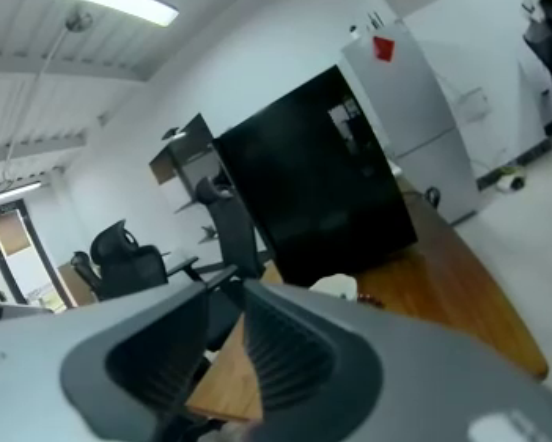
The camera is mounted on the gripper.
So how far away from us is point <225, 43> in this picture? ~1.93 metres.
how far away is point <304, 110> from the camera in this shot ~0.50 metres.
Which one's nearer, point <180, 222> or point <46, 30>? Point <46, 30>.
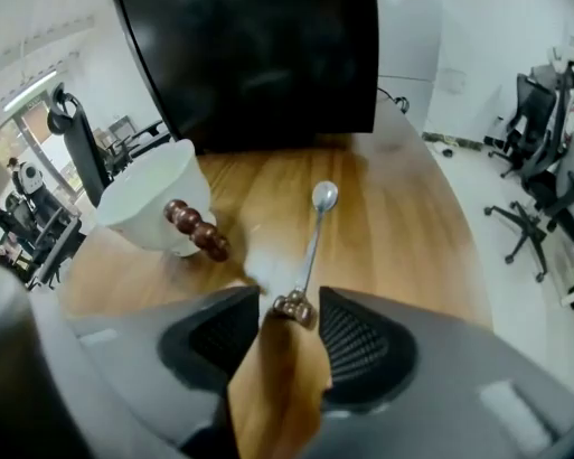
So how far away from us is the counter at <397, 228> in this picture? ~0.14 metres.
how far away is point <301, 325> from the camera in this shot ~0.11 metres.
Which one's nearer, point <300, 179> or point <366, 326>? Point <366, 326>.
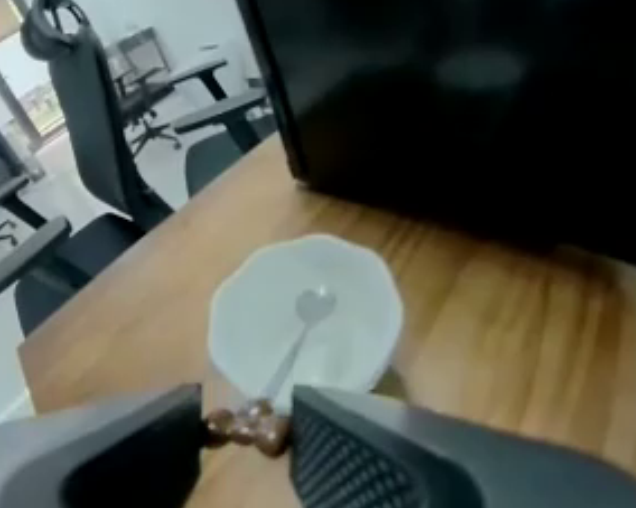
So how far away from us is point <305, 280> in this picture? ~0.21 metres.
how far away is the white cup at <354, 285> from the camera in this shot ~0.19 metres.
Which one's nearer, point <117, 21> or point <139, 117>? Point <139, 117>.
